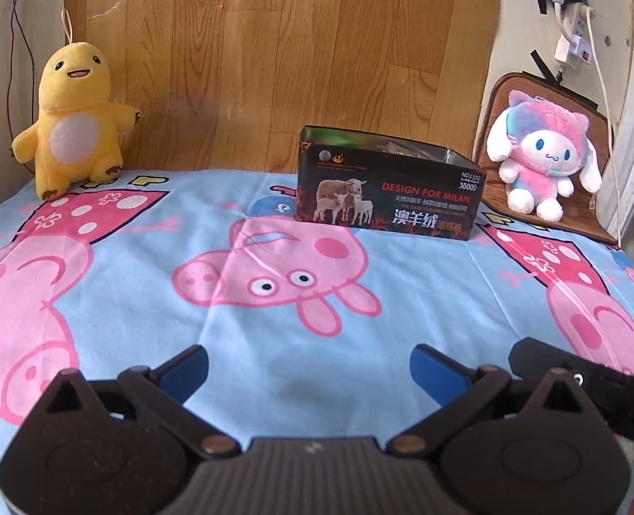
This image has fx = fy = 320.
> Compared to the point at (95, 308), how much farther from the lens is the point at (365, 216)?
13.6 centimetres
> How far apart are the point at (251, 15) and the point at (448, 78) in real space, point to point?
33.0 centimetres
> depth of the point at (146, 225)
29.4 centimetres
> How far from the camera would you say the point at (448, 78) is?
44.5 centimetres
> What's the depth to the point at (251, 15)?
38.6 centimetres
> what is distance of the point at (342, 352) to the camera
19.7 centimetres
